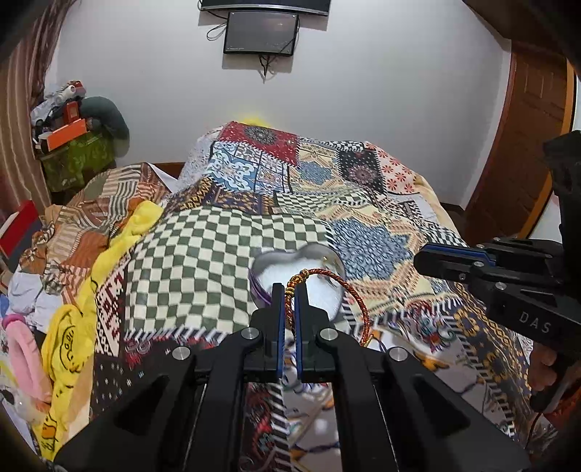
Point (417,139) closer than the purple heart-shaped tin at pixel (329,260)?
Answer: nope
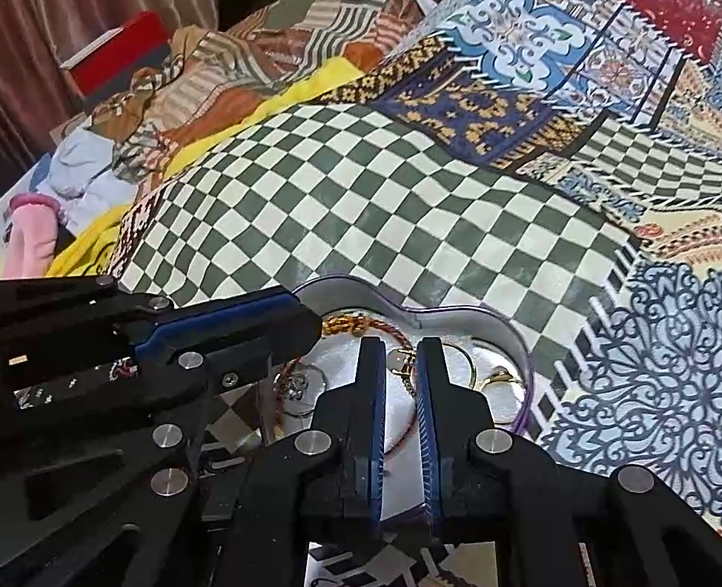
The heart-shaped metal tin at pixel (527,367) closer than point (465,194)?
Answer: yep
